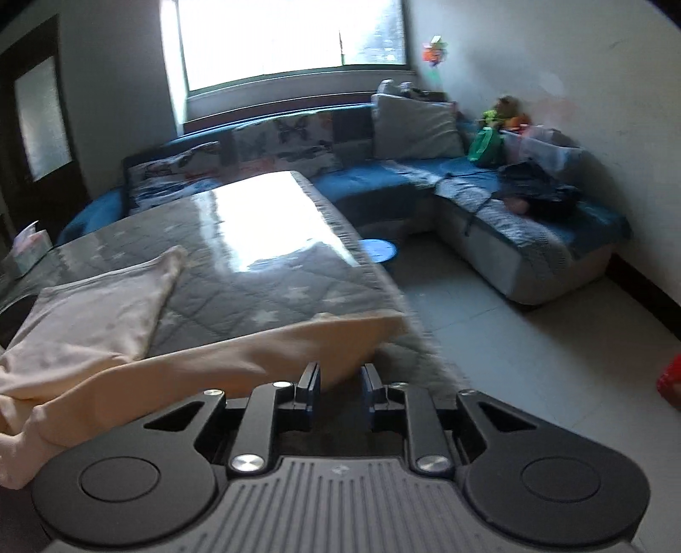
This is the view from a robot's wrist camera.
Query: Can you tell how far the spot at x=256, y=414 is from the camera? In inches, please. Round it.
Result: About 3 inches from the camera.
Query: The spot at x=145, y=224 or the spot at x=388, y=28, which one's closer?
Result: It looks like the spot at x=145, y=224 is nearer.
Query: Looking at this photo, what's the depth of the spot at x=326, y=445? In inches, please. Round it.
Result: About 7 inches.
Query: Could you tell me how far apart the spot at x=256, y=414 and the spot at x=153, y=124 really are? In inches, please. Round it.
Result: Straight line: 88 inches.
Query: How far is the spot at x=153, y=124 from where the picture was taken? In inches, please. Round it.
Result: About 62 inches from the camera.
